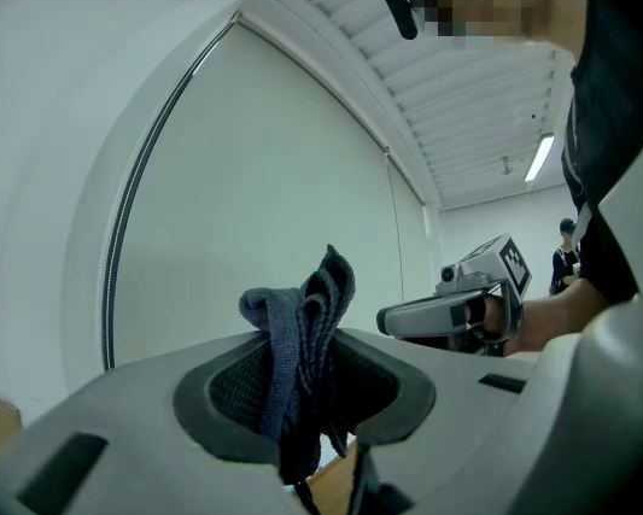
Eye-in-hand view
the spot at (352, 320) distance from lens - 91 cm
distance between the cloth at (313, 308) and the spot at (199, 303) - 44 cm
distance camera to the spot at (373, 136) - 160 cm
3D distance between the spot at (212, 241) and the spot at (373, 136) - 185 cm
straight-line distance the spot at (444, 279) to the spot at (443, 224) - 387 cm
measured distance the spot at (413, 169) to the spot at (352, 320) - 229 cm
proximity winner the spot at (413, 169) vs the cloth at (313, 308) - The cloth at (313, 308)
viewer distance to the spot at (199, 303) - 40 cm
